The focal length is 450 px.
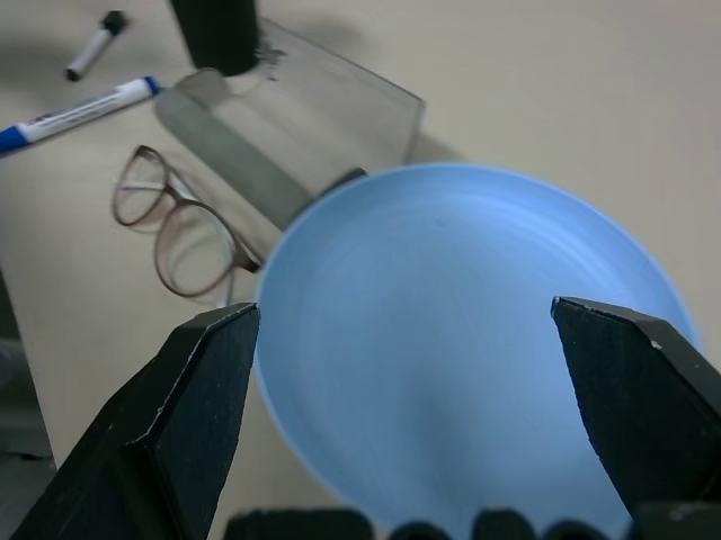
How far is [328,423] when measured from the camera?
0.175 metres

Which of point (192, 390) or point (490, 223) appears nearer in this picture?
point (192, 390)

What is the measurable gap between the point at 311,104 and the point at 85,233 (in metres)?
0.157

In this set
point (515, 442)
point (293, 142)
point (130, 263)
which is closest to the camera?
point (515, 442)

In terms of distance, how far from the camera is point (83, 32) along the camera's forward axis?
13.58 inches

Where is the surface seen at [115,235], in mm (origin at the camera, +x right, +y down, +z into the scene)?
(-124, -18, 225)

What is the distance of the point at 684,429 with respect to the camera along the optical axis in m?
0.063

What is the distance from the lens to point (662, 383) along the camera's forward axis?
67 millimetres

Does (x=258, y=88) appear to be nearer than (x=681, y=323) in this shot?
No

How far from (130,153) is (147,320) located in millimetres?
121

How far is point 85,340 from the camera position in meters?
0.191

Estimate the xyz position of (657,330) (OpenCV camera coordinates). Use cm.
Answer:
(5.0, 1.0, 7.4)

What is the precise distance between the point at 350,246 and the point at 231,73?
18.3cm

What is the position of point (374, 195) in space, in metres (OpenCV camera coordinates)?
(0.009, -0.037, 0.220)

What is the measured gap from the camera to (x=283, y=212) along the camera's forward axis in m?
0.210

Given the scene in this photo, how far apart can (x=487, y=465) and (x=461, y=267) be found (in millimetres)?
91

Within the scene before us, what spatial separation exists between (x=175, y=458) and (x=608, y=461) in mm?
75

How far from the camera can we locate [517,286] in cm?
21.6

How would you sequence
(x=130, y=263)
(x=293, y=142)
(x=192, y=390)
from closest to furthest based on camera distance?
(x=192, y=390), (x=130, y=263), (x=293, y=142)

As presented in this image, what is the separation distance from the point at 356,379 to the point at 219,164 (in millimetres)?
135

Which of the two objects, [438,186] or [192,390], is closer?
[192,390]

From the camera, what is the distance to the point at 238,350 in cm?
8.8

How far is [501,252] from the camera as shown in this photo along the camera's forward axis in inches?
8.83
